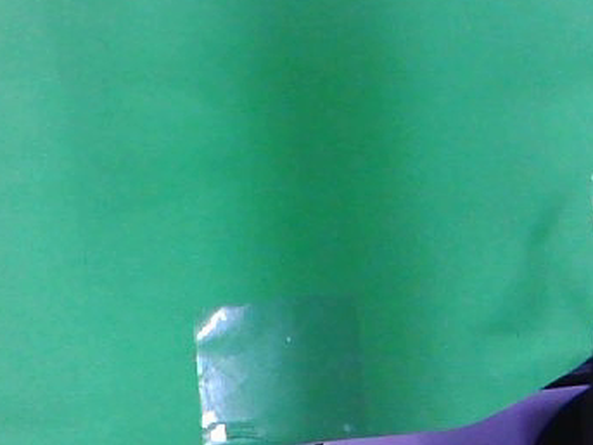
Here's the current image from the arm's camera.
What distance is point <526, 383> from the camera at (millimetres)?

336 millimetres

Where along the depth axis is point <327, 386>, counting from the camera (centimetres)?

33.3 centimetres

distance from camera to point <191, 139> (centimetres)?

31.5 centimetres

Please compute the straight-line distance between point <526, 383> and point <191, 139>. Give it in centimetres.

15.7 centimetres

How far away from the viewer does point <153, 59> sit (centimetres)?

30.9 centimetres

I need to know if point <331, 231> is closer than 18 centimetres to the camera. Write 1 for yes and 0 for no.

0

